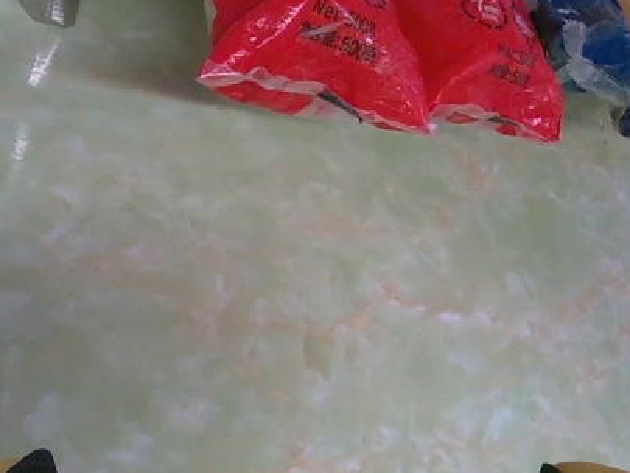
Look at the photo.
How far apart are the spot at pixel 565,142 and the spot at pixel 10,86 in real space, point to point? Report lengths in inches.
around 14.1 in
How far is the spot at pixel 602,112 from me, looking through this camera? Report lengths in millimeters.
around 487 mm
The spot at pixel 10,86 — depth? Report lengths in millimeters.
around 237 mm
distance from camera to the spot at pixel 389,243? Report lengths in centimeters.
around 30.8 cm
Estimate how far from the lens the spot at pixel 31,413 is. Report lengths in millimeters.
around 192 mm
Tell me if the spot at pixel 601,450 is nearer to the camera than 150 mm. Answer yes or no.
no
